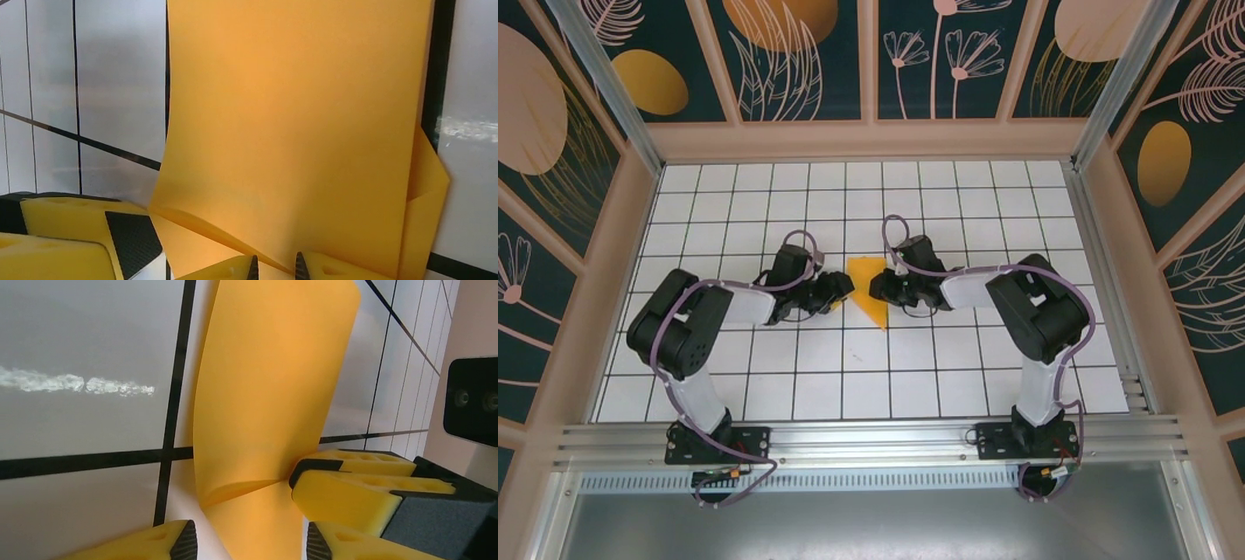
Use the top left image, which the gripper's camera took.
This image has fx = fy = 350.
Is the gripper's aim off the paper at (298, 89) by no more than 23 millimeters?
no

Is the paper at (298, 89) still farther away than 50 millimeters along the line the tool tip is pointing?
no

